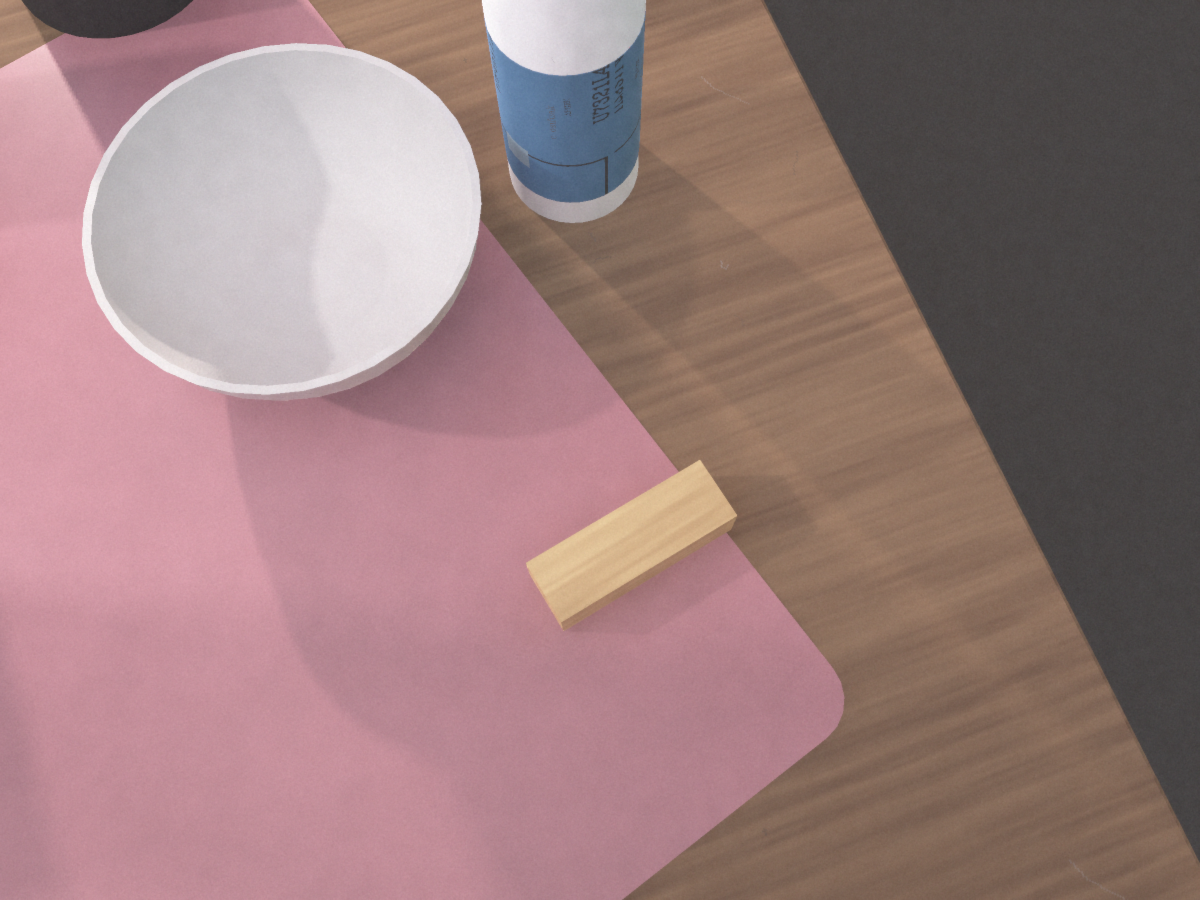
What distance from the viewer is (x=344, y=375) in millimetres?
339

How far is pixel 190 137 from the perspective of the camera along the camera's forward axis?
1.276 feet

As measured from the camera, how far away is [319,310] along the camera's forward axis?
1.307 feet

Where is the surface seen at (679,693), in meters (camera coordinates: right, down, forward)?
(0.027, 0.082, 0.357)

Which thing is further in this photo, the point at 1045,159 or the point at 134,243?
the point at 1045,159

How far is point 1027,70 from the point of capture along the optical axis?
1.26 m

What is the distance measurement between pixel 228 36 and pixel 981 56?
106.6 centimetres

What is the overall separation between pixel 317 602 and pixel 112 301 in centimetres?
12.2

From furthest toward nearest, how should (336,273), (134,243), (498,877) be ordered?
(336,273), (134,243), (498,877)

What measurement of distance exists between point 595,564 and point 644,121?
18.9 cm

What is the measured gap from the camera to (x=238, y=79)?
38.4 centimetres

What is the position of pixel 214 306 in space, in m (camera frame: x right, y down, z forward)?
(-0.144, -0.054, 0.395)

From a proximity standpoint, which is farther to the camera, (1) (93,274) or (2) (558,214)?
(2) (558,214)

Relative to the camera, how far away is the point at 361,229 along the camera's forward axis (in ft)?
1.34

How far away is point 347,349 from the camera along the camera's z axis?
392mm

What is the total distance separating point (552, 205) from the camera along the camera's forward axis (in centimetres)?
40.4

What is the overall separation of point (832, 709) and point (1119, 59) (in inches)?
46.89
